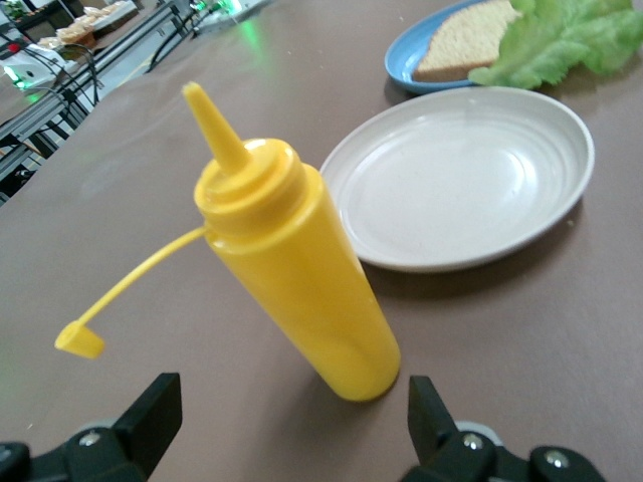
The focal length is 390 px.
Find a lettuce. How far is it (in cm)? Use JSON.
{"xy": [557, 35], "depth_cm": 32.5}
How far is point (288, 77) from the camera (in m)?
0.577
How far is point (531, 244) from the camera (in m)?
0.246
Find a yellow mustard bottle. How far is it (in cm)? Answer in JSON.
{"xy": [273, 226], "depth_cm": 12.2}
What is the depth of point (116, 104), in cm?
83.2
